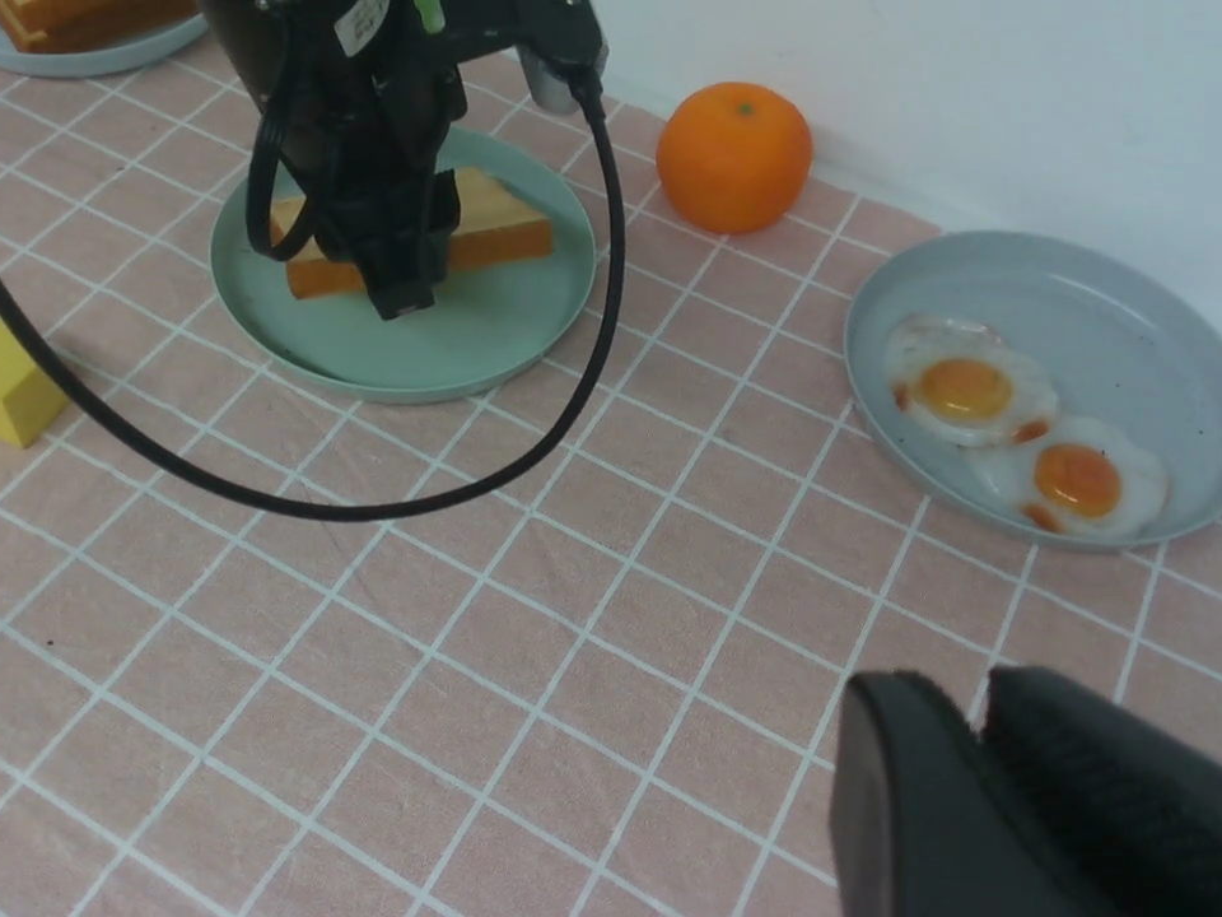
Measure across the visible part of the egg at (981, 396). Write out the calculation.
Actual size: about 8.4 cm
Edges: (893, 331), (1035, 437)
Size in the image = sqrt((1035 - 893)^2 + (437 - 331)^2) = 177 px
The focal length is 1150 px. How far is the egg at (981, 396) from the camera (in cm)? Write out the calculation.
Depth = focal length * actual size / size in the image = 1150 * 8.4 / 177 = 54.6 cm
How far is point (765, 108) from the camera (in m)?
0.58
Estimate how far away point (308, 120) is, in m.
0.37
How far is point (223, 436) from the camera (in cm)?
52.1
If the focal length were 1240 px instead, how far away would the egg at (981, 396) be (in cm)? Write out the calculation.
Depth = focal length * actual size / size in the image = 1240 * 8.4 / 177 = 58.8 cm
